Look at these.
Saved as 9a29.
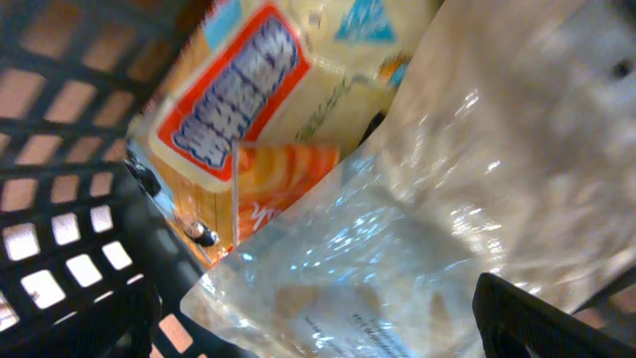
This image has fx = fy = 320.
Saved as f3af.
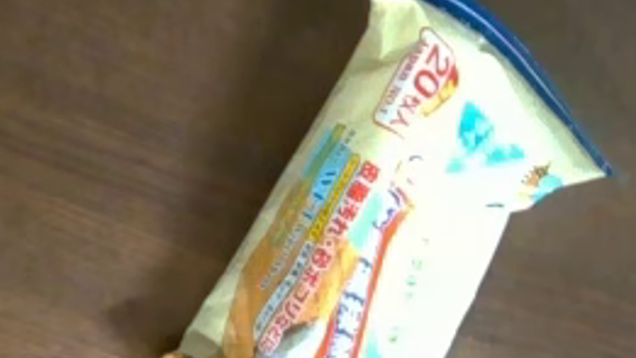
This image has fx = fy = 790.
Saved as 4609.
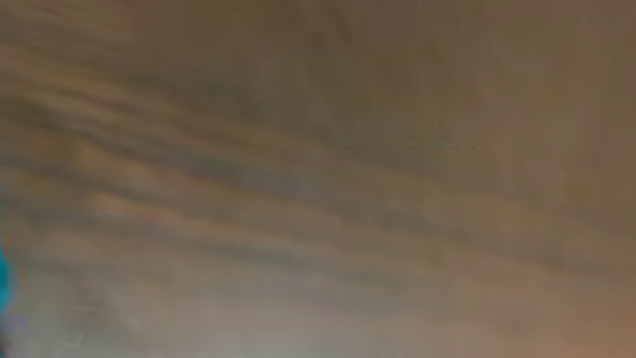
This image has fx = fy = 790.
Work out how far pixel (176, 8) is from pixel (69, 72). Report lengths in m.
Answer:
Straight line: 0.035 m.
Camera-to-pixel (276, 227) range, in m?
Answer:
Close to 0.246 m.
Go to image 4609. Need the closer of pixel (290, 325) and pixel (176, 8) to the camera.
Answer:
That would be pixel (176, 8).
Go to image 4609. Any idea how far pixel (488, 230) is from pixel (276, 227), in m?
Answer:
Around 0.098 m, point to point.
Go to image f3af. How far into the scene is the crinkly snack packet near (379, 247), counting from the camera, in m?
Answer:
0.329 m from the camera.
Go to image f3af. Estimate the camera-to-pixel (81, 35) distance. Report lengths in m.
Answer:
Roughly 0.312 m from the viewpoint.
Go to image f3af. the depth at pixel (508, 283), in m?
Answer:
It's about 0.383 m away.
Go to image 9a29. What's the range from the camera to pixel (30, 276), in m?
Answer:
0.182 m or so.
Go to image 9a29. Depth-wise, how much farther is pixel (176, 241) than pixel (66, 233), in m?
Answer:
0.043 m behind.
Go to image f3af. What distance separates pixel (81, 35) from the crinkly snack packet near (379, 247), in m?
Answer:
0.147 m
